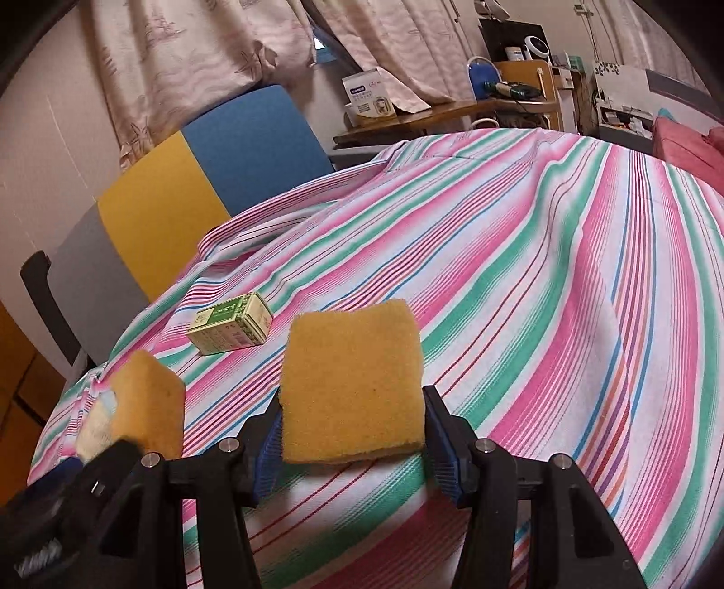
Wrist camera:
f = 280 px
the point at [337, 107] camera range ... 101 cm
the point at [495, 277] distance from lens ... 16 cm
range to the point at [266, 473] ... 7 cm
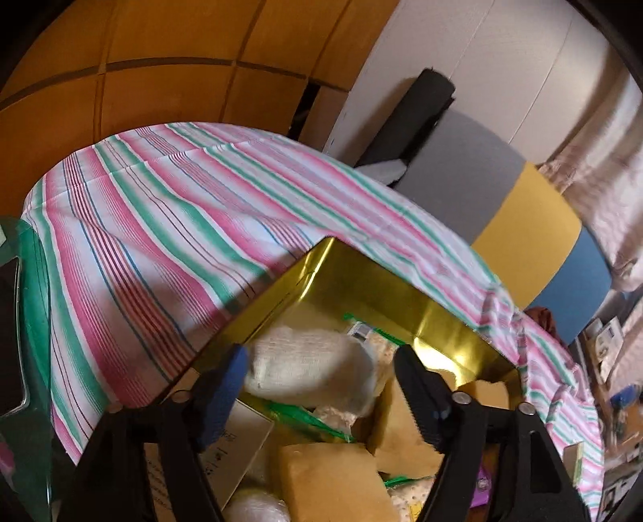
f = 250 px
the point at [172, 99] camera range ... 41 cm
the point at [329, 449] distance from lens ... 12 cm
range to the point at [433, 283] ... 33 cm
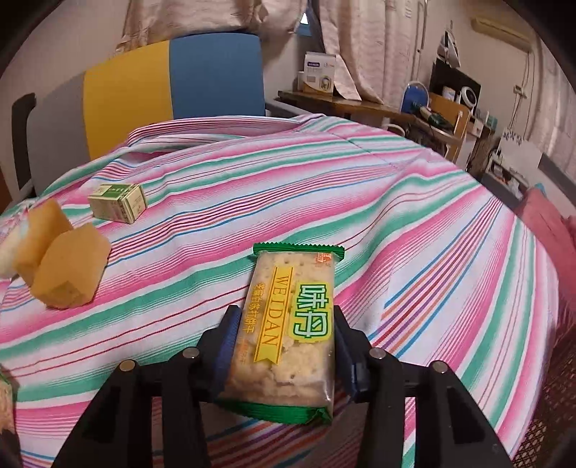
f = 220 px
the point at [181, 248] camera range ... 17 cm
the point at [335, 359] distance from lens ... 9 cm
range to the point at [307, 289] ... 12 cm
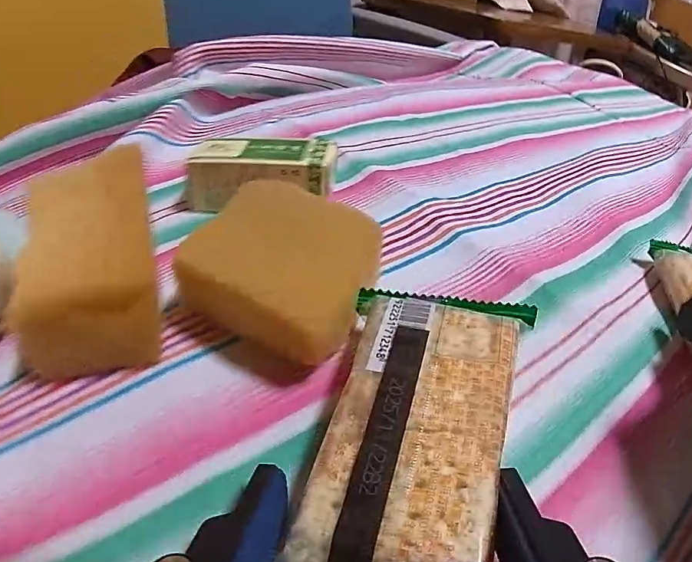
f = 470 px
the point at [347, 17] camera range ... 86 cm
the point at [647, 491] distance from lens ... 12 cm
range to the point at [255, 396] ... 15 cm
